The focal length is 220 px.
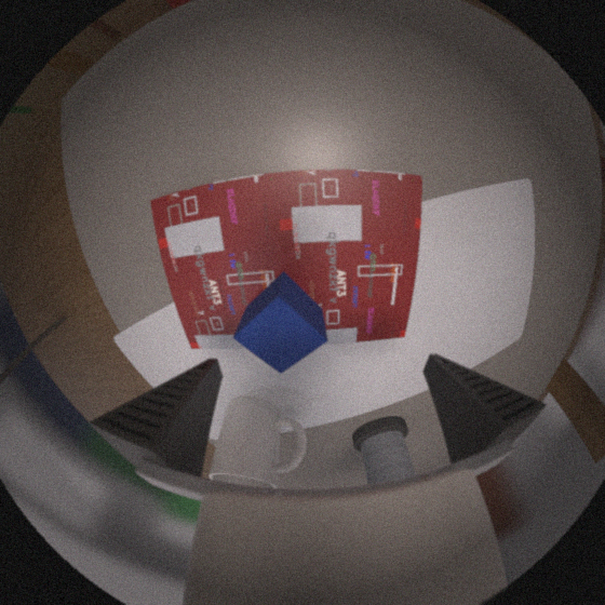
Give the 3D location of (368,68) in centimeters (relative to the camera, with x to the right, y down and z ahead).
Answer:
(5.1, -18.1, 9.2)

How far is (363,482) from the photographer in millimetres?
444

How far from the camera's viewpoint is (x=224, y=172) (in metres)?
0.134

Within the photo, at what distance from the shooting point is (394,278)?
0.163 meters

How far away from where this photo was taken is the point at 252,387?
233 mm

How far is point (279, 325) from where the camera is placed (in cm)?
13.0

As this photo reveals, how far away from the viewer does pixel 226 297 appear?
169 millimetres

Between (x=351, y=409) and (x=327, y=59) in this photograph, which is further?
(x=351, y=409)

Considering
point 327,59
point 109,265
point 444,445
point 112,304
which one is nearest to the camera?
point 327,59

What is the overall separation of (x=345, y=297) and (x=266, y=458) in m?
0.177

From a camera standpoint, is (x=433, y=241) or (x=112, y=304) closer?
(x=433, y=241)

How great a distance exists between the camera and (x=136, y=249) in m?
0.157

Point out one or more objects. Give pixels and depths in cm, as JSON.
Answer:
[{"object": "mug", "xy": [253, 444], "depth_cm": 18.5}, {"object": "cube", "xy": [282, 324], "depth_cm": 13.0}, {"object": "book", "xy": [299, 237], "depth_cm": 14.8}]

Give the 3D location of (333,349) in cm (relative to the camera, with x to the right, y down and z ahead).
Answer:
(3.0, 4.6, 20.8)

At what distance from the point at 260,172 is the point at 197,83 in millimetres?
104

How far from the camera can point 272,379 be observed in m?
0.227

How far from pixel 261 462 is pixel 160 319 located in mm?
178

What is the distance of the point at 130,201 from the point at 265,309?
0.162 metres
